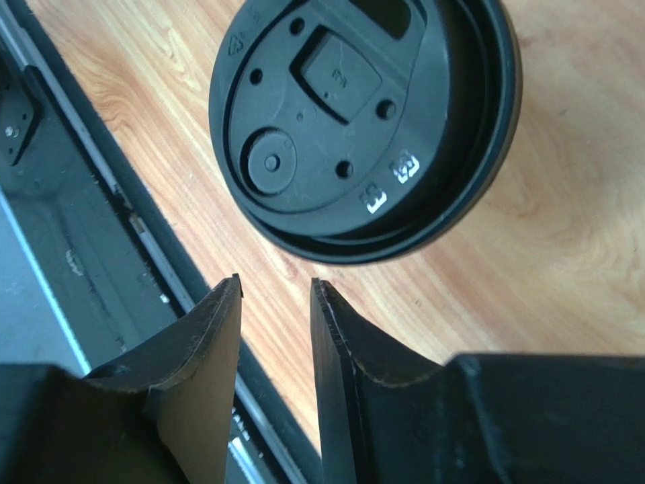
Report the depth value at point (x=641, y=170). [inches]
The camera is 6.6 in from point (x=641, y=170).
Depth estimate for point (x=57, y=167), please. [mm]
I'd estimate 344 mm.
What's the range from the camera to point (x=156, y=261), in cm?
It's about 30.4 cm away.
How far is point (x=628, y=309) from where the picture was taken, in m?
About 0.172 m.
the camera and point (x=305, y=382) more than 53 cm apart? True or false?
False
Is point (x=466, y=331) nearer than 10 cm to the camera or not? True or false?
False
